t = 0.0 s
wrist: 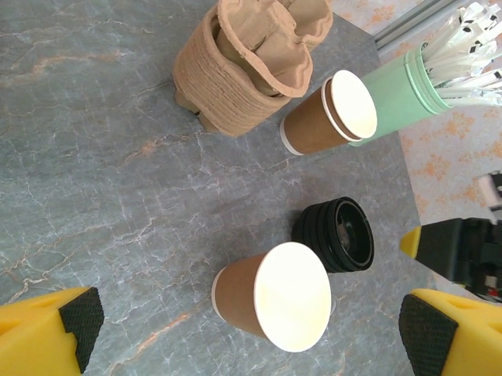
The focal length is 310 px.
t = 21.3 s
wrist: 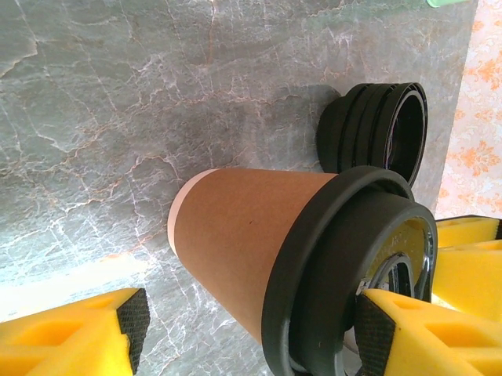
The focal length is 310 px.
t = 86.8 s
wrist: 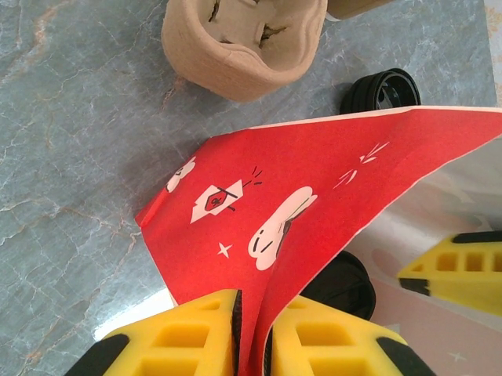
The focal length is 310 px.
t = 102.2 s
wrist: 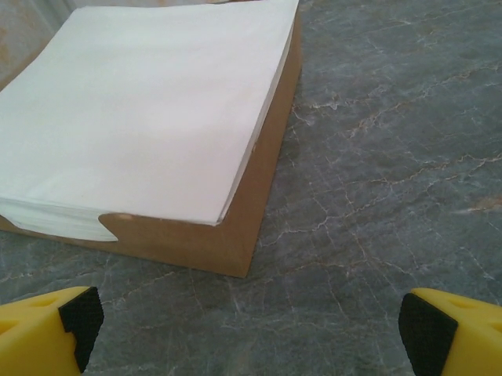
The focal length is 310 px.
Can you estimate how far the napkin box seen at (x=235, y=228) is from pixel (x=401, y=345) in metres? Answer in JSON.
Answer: {"value_m": 0.091}
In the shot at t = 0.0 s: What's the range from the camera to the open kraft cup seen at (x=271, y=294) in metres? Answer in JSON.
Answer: {"value_m": 0.244}
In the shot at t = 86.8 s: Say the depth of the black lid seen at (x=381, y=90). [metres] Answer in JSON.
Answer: {"value_m": 0.360}
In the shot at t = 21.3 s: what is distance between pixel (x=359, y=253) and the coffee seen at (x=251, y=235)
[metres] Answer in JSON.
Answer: {"value_m": 0.037}
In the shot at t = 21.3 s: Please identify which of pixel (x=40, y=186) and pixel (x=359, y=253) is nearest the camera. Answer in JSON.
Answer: {"value": "pixel (x=359, y=253)"}
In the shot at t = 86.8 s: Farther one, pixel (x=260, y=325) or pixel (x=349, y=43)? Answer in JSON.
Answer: {"value": "pixel (x=349, y=43)"}
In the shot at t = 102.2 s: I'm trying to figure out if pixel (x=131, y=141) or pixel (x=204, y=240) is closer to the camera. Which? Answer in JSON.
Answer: {"value": "pixel (x=204, y=240)"}
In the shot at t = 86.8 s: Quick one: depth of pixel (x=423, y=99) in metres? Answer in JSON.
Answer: {"value_m": 0.463}
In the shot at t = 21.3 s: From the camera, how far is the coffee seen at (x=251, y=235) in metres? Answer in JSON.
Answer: {"value_m": 0.109}
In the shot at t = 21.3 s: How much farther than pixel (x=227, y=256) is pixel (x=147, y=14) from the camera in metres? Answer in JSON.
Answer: {"value_m": 0.022}
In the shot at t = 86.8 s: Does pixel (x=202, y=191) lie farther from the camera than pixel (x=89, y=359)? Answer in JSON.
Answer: {"value": true}
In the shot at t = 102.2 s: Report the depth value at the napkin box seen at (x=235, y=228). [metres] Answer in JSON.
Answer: {"value_m": 0.143}
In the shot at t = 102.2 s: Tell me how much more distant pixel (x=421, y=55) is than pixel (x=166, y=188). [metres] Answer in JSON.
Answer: {"value_m": 0.124}
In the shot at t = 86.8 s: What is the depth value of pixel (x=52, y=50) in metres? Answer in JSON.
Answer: {"value_m": 0.246}
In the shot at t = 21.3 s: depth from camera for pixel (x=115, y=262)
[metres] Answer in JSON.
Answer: {"value_m": 0.150}
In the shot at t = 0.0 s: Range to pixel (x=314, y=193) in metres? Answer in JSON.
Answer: {"value_m": 0.449}
